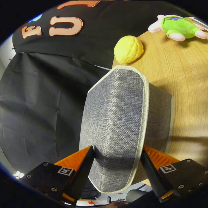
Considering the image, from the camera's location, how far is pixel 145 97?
111 mm

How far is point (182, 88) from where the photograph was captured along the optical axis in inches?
7.31

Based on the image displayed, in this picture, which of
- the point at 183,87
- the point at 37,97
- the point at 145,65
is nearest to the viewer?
the point at 183,87

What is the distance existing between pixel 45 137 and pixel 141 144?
0.978 m

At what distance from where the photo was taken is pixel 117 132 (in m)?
0.107

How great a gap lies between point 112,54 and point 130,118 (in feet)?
3.057

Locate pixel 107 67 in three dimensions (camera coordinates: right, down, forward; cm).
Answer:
(3.1, -49.2, 103.0)

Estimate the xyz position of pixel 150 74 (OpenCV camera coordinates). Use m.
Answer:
(0.169, -0.129, 0.310)

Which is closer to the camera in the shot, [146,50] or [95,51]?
[146,50]

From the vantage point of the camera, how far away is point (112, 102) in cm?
11.7

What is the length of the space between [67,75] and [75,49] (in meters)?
0.321

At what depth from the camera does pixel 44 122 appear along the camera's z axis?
784 millimetres

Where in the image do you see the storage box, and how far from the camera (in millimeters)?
(116,115), 112 millimeters

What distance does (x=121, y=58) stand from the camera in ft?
1.278

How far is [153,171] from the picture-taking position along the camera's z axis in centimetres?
6.0

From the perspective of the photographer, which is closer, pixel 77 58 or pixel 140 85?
pixel 140 85

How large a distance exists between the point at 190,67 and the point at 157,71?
0.420 feet

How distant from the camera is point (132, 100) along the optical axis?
113mm
